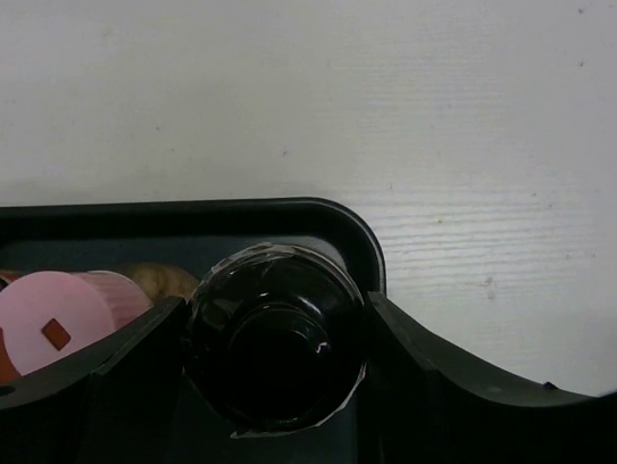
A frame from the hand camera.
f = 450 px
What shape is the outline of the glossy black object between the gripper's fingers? Round, like a circle
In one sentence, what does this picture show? A robot gripper's dark fingers are around a round, shiny black object above a dark tray on a pale surface, with a pink object and a brownish item also in the tray.
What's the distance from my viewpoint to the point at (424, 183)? 25.2 centimetres
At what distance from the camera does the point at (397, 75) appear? 26.0 centimetres
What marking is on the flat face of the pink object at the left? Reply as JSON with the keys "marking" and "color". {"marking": "small diamond-like patch", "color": "reddish-brown"}
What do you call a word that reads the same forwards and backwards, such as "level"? A palindrome
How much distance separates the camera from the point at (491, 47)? 26.2 centimetres
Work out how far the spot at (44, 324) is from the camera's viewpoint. 13.7 centimetres
